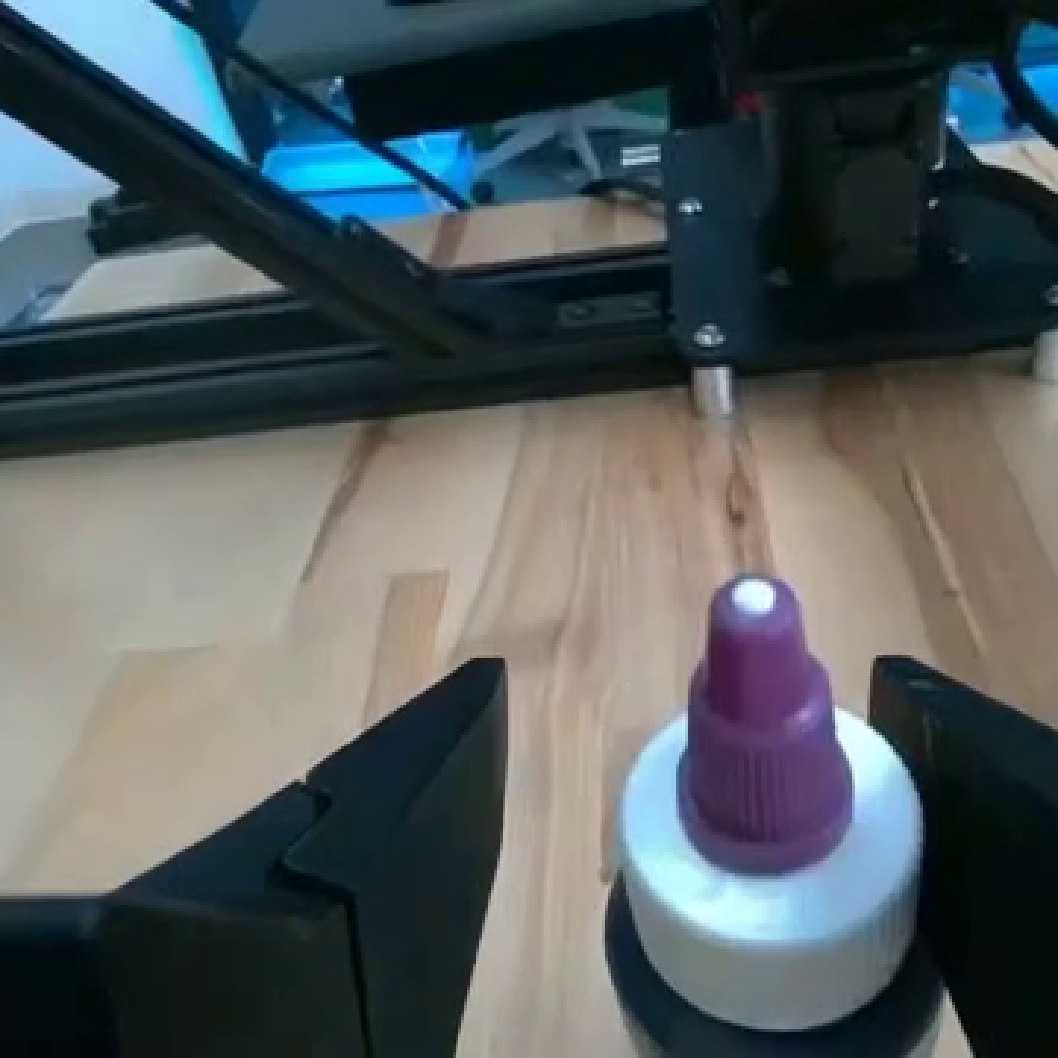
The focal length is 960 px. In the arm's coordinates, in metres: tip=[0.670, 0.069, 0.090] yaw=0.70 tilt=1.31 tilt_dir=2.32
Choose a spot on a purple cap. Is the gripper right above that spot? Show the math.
Purple cap: at (765, 789)
Spot straight below the gripper: (752, 1049)
Offset right in the picture: about 0.006 m
Offset up in the picture: about -0.024 m (as if seen from straight overhead; perspective puts the point's pixel above the landing spot)
Picture right, in the arm's axes = (cos(yaw), sin(yaw)) = (cos(0.70), sin(0.70)) = (0.765, 0.644)
Picture up, in the arm's axes = (-sin(yaw), cos(yaw)) = (-0.644, 0.765)
Move = offset right * picture right + offset up * picture up = 0.006 * (0.765, 0.644) + (-0.024) * (-0.644, 0.765) = (0.020, -0.014) m
New position = tip + move = (0.670, 0.069) + (0.020, -0.014) = (0.690, 0.055) m
Distance to move = sqrt(0.020^2 + (-0.014)^2) = 0.024 m
Lined up (within 0.02 m)? 0.024 >= 0.02, so no
